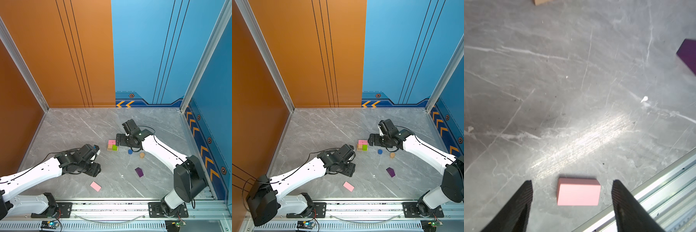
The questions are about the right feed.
Next: overall length of the loose pink slab located at (x=578, y=191). A rough figure will do.
Answer: About 6 centimeters
Tell me the distance from the camera to the loose pink slab located at (x=578, y=191). A rough figure will do.
Answer: About 18 centimeters
For this image, determine the depth of the ribbed aluminium rail located at (x=672, y=190). A rough figure will do.
Answer: About 24 centimeters
